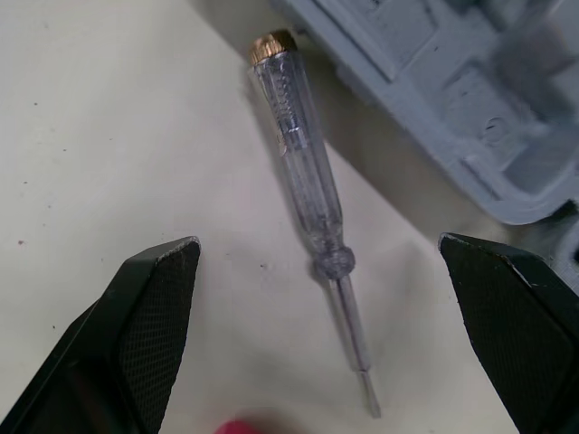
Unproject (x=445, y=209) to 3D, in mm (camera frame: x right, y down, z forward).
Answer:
(46, -2, 103)

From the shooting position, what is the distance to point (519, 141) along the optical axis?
0.303ft

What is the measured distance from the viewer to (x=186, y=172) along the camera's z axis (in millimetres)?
98

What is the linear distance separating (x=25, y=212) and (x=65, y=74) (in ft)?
0.130

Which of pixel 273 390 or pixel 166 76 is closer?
pixel 166 76

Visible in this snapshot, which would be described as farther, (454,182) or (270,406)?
(270,406)

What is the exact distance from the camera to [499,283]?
7.3cm

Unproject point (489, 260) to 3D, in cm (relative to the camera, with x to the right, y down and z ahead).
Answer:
(4.4, 1.0, 7.7)

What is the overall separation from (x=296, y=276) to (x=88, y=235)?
0.201 ft

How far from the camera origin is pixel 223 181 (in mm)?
99

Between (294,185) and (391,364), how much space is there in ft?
0.223

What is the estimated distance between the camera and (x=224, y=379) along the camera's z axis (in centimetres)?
11.2

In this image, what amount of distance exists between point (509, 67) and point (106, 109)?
0.105 metres

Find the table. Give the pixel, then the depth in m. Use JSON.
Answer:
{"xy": [108, 136], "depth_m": 0.095}

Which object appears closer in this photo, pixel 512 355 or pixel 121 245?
pixel 512 355

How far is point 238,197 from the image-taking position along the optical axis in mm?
101

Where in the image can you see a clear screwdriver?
(304, 182)

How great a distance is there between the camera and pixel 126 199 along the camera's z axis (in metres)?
0.099

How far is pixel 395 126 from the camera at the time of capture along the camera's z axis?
8.1cm
